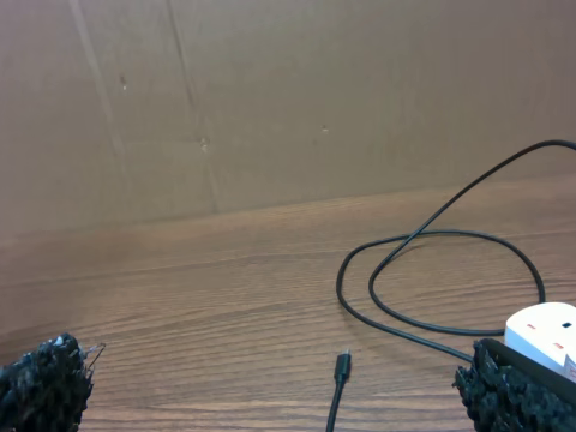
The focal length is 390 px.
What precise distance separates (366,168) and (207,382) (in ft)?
1.342

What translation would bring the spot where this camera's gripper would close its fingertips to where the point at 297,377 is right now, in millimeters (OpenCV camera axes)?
(9, 99, 227)

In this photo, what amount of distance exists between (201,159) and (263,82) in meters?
0.158

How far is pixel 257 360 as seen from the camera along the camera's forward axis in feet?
1.135

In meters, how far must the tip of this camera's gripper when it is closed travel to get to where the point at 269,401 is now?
0.238

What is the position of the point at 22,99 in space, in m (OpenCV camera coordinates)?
(-0.422, -0.186, 0.606)

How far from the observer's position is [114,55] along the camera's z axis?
0.573 meters

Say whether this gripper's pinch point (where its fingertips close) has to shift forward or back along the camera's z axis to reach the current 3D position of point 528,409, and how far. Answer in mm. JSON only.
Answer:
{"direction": "back", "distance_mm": 21}

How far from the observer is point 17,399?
0.068 meters

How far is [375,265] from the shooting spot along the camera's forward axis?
0.449 meters

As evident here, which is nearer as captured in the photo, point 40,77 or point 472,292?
point 472,292

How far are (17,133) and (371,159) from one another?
0.578m

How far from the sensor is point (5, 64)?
586mm

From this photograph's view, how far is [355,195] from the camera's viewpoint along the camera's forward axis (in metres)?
0.639

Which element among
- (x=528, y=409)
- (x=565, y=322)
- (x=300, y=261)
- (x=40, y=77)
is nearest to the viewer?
(x=528, y=409)

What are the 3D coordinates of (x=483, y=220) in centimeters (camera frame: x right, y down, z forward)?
(25.1, 0.5, 50.3)

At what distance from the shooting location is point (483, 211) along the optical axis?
0.522 m

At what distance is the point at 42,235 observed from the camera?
69.9 centimetres

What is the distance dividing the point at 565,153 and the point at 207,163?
1.807ft

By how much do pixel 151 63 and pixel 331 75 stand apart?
0.879 ft

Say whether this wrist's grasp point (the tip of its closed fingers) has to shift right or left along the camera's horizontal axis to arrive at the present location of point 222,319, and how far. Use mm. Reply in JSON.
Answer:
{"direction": "left", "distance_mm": 67}

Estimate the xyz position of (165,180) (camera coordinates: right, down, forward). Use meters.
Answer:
(-0.206, -0.059, 0.648)

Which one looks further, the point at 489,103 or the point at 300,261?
the point at 489,103

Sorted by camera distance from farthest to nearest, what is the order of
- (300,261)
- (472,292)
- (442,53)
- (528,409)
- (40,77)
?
(40,77)
(442,53)
(300,261)
(472,292)
(528,409)

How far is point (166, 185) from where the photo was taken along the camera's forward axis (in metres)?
0.652

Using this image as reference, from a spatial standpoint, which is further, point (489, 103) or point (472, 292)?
point (489, 103)

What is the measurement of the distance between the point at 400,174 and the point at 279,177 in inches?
7.60
